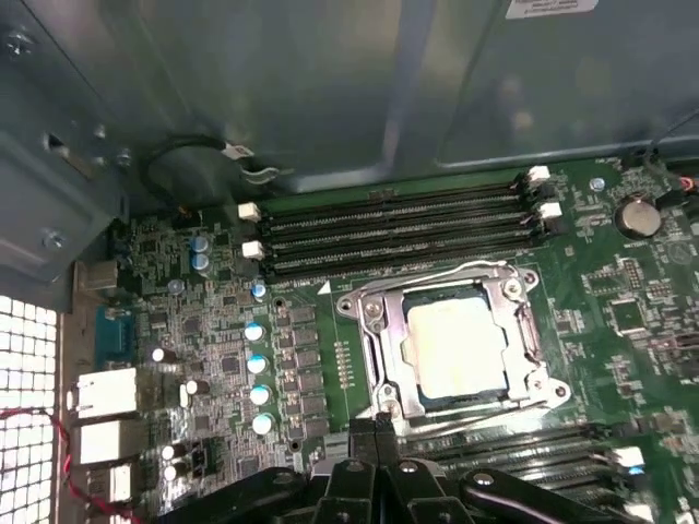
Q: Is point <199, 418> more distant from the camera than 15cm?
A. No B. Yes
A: B. Yes
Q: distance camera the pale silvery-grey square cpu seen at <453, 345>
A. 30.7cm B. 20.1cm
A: B. 20.1cm
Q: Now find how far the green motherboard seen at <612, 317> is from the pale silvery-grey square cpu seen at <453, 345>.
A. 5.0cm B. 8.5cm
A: B. 8.5cm
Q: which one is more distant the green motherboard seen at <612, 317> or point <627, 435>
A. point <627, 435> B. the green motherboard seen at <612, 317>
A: B. the green motherboard seen at <612, 317>
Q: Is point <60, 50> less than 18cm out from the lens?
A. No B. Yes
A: B. Yes
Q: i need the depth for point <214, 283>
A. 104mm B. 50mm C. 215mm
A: C. 215mm
